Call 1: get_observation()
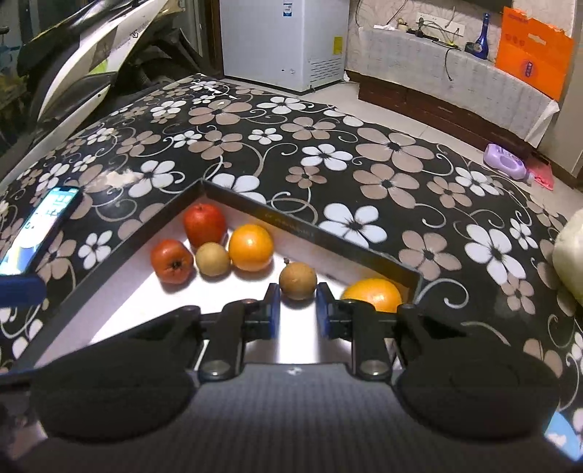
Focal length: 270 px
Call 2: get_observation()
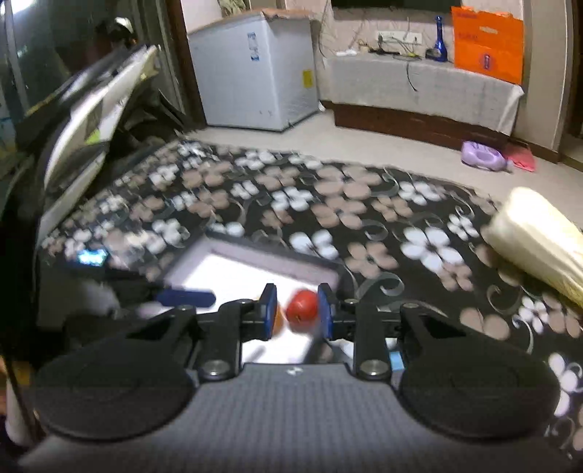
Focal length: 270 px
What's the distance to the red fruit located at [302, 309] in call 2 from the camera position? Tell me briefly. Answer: Close to 8.6 inches.
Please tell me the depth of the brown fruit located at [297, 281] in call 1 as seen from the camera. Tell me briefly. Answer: Looks like 5.8 inches.
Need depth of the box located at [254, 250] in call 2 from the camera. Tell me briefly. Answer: Somewhere near 11.0 inches.
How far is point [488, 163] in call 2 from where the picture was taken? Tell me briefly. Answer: 45.2 inches or so.
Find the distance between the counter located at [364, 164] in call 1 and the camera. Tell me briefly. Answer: About 11.5 inches.
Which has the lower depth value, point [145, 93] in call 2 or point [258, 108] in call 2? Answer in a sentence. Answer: That would be point [145, 93] in call 2.
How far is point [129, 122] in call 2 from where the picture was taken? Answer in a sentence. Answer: The camera is 41.1 inches from point [129, 122] in call 2.
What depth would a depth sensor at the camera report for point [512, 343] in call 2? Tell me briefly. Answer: Maybe 7.0 inches.
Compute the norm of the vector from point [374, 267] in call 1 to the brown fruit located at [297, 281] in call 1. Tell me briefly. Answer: About 1.9 inches apart.
